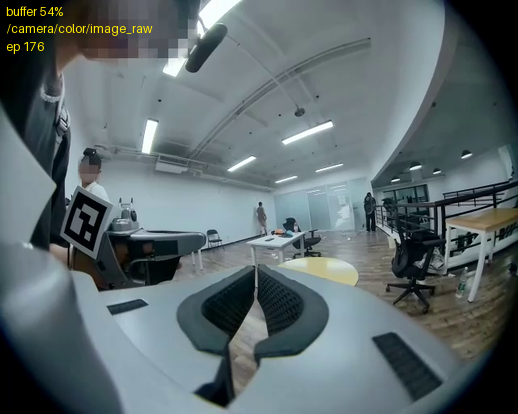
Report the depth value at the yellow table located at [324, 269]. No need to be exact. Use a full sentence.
The distance between the lens and the yellow table located at [324, 269] is 77 centimeters.

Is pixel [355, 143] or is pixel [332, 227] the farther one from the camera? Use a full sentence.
Measured from the camera, the farther of pixel [355, 143] and pixel [332, 227] is pixel [332, 227].

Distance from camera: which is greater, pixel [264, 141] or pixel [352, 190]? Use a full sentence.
From the camera's viewpoint, the farther of pixel [264, 141] and pixel [352, 190] is pixel [352, 190].

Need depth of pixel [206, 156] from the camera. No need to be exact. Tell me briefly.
The image puts pixel [206, 156] at a depth of 426 centimeters.

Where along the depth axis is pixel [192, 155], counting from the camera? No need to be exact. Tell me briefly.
Measured from the camera, pixel [192, 155] is 350 centimeters away.

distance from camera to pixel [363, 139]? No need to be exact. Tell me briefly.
The depth at pixel [363, 139] is 355 centimeters.

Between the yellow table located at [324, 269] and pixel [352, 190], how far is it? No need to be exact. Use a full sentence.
The straight-line distance between pixel [352, 190] and the yellow table located at [324, 269] is 576 centimeters.

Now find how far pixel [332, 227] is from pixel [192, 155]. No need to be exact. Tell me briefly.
Pixel [192, 155] and pixel [332, 227] sit about 656 centimeters from each other.

